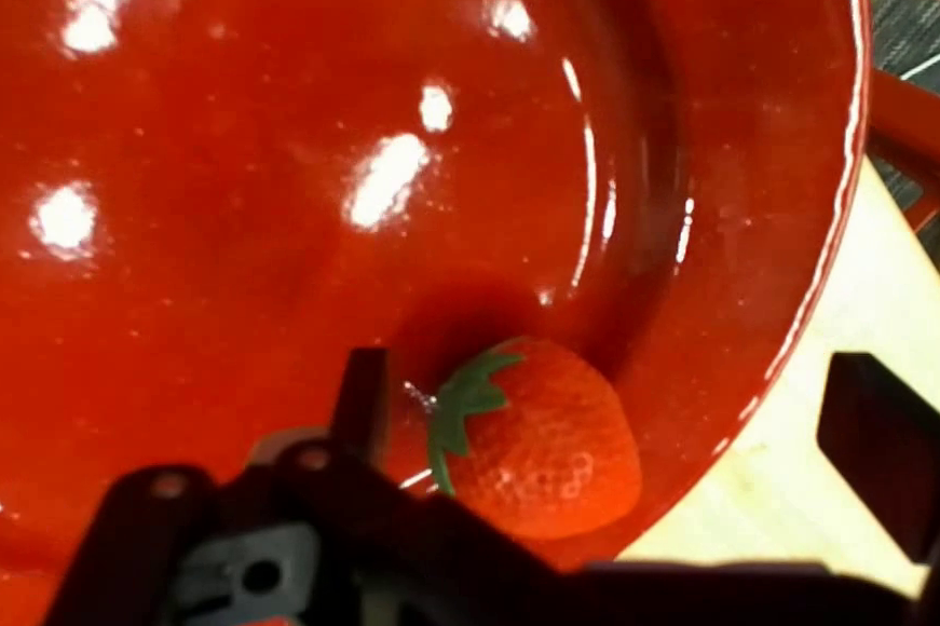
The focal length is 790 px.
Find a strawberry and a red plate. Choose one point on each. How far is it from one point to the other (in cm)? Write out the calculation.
Strawberry: pixel (530, 436), depth ≈ 16.4 cm
Red plate: pixel (204, 143), depth ≈ 15.1 cm
Difference across the image ≈ 8.6 cm
Depth difference = 16.4 − 15.1 = 1.3 cm
Total distance = √(difference across the image² + depth difference²) = √(8.6² + 1.3²) = 8.7 cm
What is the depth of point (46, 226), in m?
0.15
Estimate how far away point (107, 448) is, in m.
0.18
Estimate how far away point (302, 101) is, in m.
0.15
